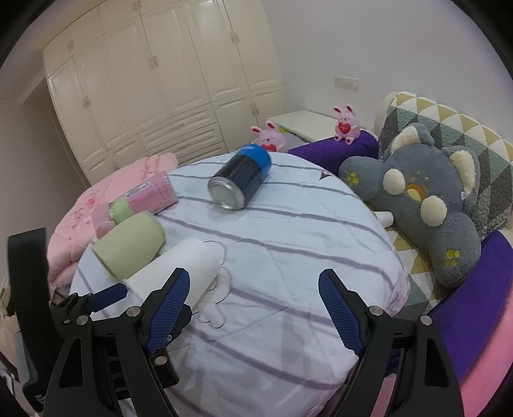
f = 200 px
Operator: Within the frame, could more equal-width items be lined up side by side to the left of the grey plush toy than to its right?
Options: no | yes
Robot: yes
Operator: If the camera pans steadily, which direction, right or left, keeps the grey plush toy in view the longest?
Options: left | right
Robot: right
